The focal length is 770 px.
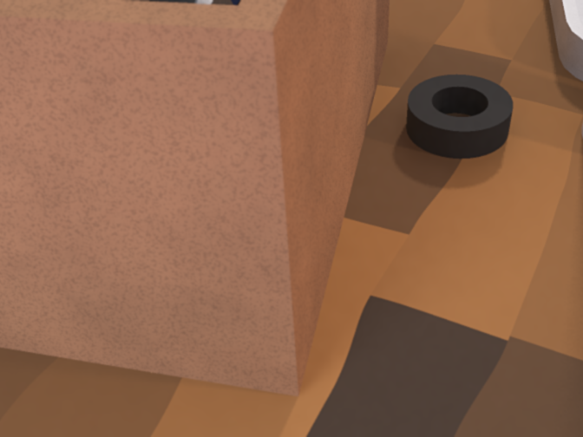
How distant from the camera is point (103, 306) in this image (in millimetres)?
313

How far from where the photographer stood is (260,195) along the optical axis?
25.3 cm

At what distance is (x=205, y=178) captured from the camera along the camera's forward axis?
0.25 metres

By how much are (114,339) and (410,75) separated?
27.9cm

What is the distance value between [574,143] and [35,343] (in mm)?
311

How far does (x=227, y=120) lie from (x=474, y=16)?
378mm

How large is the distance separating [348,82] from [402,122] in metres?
0.11

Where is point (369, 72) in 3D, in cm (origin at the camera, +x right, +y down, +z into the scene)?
(4.5, -8.5, 44.9)

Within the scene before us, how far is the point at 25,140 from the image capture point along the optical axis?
25.9 centimetres

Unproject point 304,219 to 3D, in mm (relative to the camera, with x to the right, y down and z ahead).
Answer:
(5, 0, 293)

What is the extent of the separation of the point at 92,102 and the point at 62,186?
4.2cm

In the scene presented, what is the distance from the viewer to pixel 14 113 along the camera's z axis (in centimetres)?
25.2

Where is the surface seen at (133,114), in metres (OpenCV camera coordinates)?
(-0.050, -0.033, 0.241)

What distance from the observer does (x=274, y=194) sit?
25.1 centimetres

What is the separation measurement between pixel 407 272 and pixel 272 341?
0.323 ft

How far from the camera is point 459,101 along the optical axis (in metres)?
0.47

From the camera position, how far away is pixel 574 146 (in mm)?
443

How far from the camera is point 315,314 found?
34.5 cm
